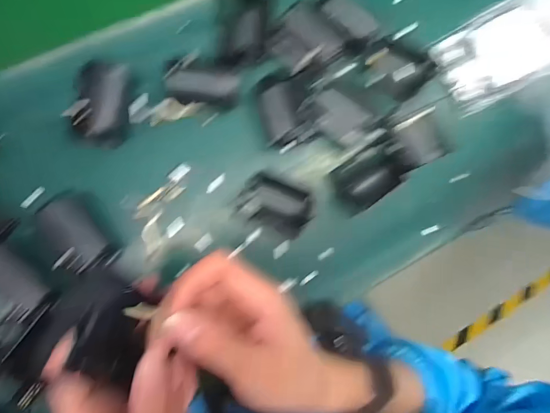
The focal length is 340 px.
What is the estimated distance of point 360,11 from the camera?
0.39m

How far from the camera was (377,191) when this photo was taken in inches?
14.45

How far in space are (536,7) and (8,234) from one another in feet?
1.94

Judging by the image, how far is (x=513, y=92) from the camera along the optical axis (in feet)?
1.29

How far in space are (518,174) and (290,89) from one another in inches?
11.16

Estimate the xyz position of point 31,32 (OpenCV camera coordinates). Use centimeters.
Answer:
(-43.6, -31.2, 61.7)

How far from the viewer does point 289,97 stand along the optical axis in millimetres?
354

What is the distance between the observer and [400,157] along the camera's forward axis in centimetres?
36.2

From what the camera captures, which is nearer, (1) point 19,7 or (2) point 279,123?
(2) point 279,123

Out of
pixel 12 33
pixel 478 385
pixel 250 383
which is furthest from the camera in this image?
pixel 12 33

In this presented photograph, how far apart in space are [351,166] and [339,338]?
17.7 cm

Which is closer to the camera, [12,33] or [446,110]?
[446,110]

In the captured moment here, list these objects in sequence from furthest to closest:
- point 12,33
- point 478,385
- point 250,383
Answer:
point 12,33 > point 478,385 > point 250,383

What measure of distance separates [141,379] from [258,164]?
0.23 m

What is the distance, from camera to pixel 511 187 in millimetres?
406

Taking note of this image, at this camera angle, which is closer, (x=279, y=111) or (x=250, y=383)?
(x=250, y=383)

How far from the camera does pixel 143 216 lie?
340mm

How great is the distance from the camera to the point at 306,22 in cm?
34.6

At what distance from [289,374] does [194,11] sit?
341 mm

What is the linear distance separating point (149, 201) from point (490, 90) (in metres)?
0.40

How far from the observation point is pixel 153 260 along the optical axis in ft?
1.12

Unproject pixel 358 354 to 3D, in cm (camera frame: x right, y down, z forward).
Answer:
(7.6, 13.5, 31.6)

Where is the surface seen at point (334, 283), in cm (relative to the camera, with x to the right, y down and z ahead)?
(6.4, 8.2, 36.7)
